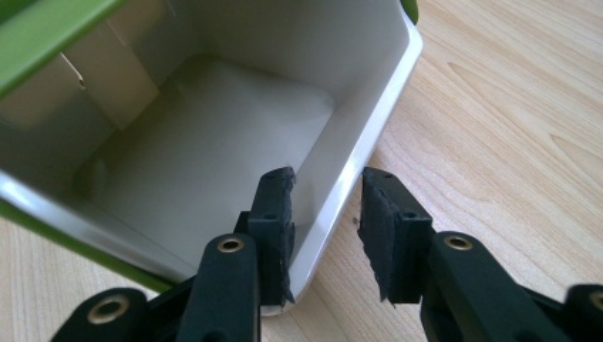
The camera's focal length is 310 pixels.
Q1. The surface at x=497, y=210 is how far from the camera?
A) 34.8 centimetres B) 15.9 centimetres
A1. B

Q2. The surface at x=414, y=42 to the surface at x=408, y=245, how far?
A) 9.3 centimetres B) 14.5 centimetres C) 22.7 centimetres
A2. A

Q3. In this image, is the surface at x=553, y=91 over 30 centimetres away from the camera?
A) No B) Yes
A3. A

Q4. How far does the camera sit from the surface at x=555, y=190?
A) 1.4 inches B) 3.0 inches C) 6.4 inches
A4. C

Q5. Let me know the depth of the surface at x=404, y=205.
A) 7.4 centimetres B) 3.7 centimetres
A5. A

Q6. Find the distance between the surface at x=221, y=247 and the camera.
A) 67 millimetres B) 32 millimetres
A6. A

